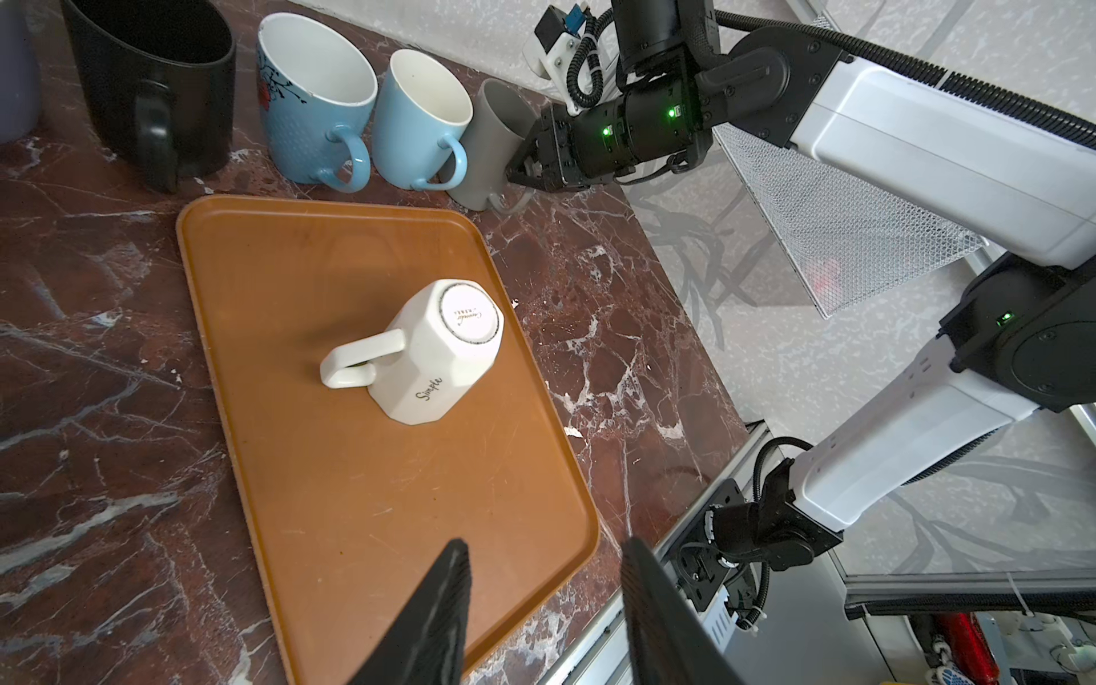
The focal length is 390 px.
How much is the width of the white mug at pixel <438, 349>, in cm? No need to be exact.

8

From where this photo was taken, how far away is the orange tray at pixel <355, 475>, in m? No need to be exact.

0.29

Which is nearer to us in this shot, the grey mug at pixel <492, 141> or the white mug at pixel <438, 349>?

white mug

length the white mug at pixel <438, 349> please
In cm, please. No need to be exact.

13

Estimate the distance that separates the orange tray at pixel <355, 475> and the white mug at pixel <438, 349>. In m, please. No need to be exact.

0.12

